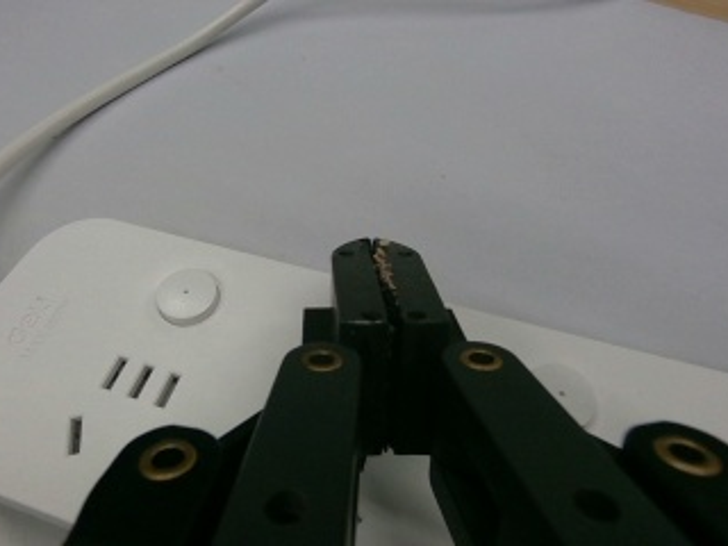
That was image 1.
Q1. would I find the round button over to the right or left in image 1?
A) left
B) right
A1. A) left

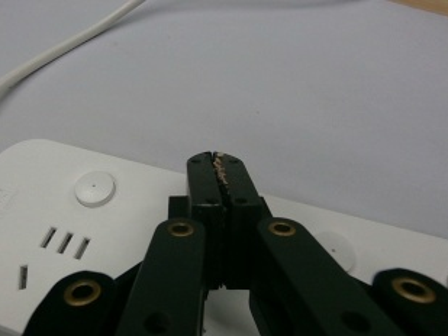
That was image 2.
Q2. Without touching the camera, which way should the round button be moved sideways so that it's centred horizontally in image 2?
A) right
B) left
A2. A) right

